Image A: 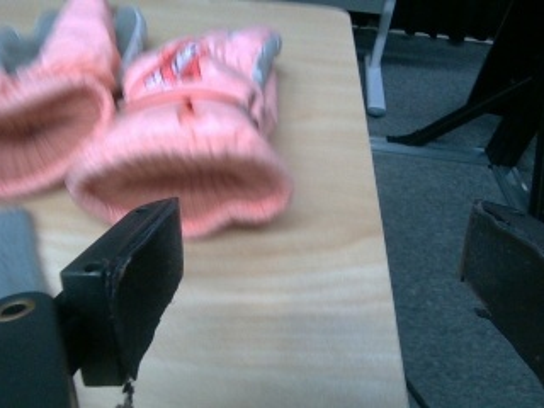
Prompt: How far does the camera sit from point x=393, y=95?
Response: 149.9 centimeters

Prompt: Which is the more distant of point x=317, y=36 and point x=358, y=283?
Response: Point x=317, y=36

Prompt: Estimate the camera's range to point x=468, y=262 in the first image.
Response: 9.1 centimeters

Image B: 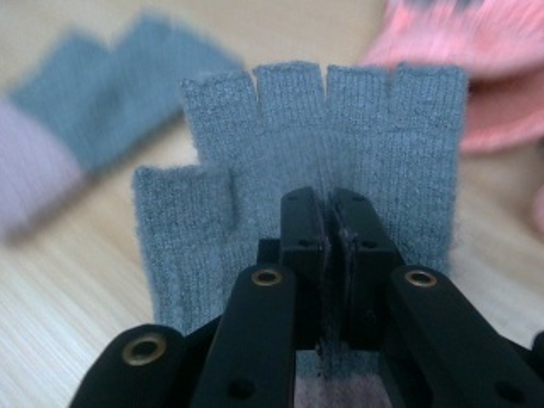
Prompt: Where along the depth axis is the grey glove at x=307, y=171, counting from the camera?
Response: 10.0 centimeters

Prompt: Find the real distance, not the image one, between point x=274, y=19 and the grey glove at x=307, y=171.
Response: 18.6 centimeters

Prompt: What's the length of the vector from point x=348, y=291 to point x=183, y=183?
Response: 5.1 centimeters

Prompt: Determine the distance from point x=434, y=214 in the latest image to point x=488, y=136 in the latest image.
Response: 9.2 centimeters

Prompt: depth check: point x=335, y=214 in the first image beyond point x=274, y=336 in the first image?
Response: Yep

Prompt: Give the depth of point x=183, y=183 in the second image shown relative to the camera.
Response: 9.8 centimeters

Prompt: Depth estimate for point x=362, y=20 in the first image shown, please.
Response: 187.0 centimeters

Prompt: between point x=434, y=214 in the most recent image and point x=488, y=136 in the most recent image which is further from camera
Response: Point x=488, y=136 in the most recent image

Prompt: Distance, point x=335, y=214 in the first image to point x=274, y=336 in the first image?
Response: 7.7 centimeters

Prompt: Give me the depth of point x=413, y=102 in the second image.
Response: 10.2 centimeters

